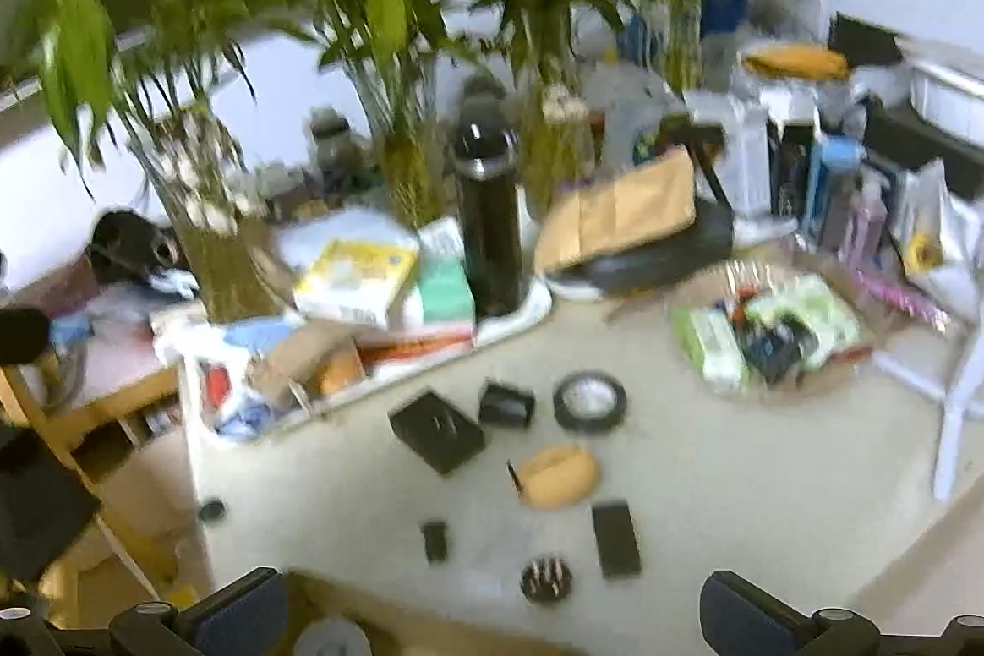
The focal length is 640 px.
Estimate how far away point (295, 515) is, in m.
0.569
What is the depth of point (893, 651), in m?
0.076
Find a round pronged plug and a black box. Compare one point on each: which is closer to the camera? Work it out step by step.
Round pronged plug: at (548, 580), depth ≈ 47.9 cm
Black box: at (438, 431), depth ≈ 58.1 cm
Depths: 47.9 < 58.1
Answer: round pronged plug
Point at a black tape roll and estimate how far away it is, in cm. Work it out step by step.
Position in the image: (590, 404)
Edge pixels: (553, 402), (627, 402)
Apparent size = 627 - 553 = 74 px
True size ≈ 7.2 cm
Depth = focal length × true size / apparent size = 640 × 7.2 / 74 = 62.3 cm
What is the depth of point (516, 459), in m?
0.593
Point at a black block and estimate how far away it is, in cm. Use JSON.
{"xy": [617, 539], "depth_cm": 50.7}
